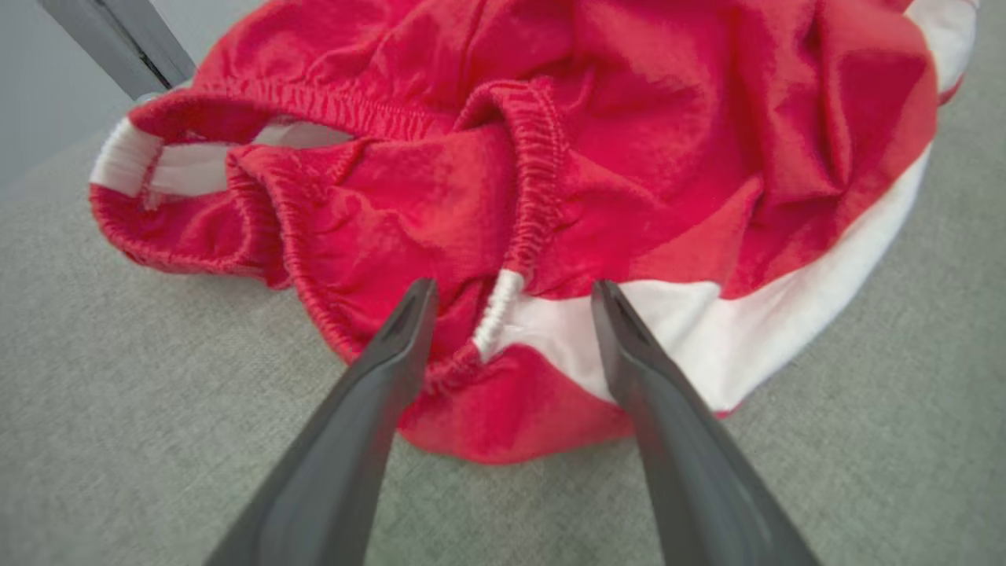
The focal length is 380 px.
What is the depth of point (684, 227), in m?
0.114
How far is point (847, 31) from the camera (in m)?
0.105
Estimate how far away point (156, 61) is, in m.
0.400
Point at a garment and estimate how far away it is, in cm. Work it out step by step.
Position in the image: (515, 148)
Opposite edges: (103, 231), (896, 231)
Apparent size = 896 − 103 = 793 px
Physical size ≈ 21.3 cm
Distance = focal length × physical size ÷ apparent size = 380 × 21.3 ÷ 793 = 10.2 cm
